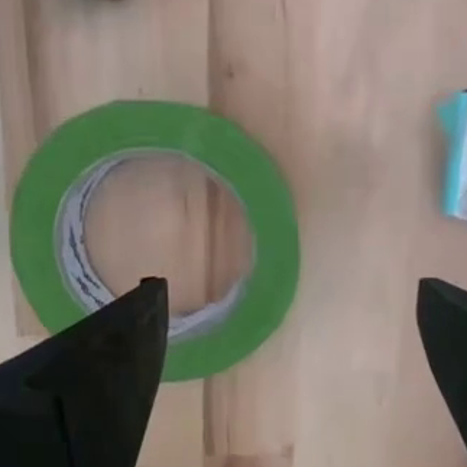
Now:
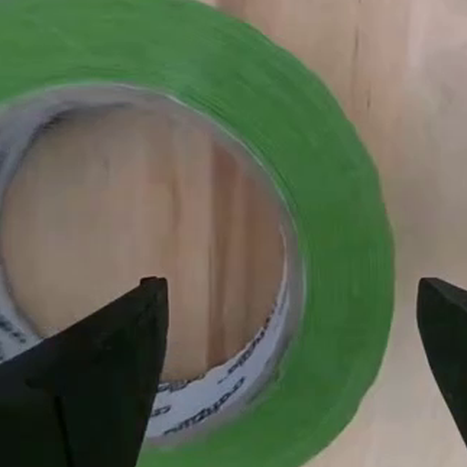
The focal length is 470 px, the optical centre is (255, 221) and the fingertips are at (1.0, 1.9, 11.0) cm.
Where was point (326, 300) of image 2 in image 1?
[264, 263]
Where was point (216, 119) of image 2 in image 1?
[208, 165]
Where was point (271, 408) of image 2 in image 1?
[237, 322]
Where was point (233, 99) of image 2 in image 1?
[217, 155]
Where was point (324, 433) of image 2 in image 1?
[264, 335]
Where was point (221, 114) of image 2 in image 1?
[211, 163]
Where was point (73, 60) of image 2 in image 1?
[136, 138]
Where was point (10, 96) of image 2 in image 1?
[104, 155]
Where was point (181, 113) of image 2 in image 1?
[190, 162]
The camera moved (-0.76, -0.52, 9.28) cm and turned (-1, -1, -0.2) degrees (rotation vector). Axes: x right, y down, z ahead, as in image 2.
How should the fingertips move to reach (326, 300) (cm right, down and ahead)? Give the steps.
In image 1: (264, 263)
Lens distortion: small
With the camera's turn undone = (264, 263) rotated by (1, 1, 0.2) degrees = (272, 255)
Parallax in x = 272 - 326 = -54 px
Pixels from centre = 272 - 255 = 17 px
Depth = (focal length * move right - pixels from centre * move ahead) / parallax = (470 * (-0.76) - 17 * 9.28) / (-54) = (-357.2 - 157.76) / (-54) = -514.96 / (-54) = 9.5 cm
Right of the camera = (x - centre x) * depth / focal length = (326 - 255) * 9.5 / 470 = 1.4 cm
Down from the camera = (y - centre y) * depth / focal length = (300 - 221) * 9.5 / 470 = 1.6 cm
Offset = (right, down, depth) - fingertips = (1.4, 1.6, 9.5) - (1.0, 1.9, 11.0) = (0.4, -0.3, -1.5) cm
Between the fingers? yes
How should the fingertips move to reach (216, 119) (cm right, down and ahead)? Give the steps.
In image 1: (208, 165)
Lens distortion: small
With the camera's turn undone = (208, 165) rotated by (1, 1, 0.2) degrees = (216, 157)
Parallax in y = 157 - 119 = 38 px
Pixels from centre = 157 - 221 = -64 px
Depth = (focal length * move down - pixels from centre * move ahead) / parallax = (470 * (-0.52) - (-64) * 9.28) / 38 = (-244.4 - (-593.92)) / 38 = 349.52 / 38 = 9.2 cm
Right of the camera = (x - centre x) * depth / focal length = (216 - 255) * 9.2 / 470 = -0.8 cm
Down from the camera = (y - centre y) * depth / focal length = (119 - 221) * 9.2 / 470 = -2.0 cm
Offset = (right, down, depth) - fingertips = (-0.8, -2.0, 9.2) - (1.0, 1.9, 11.0) = (-1.8, -3.9, -1.8) cm
Between the fingers? no
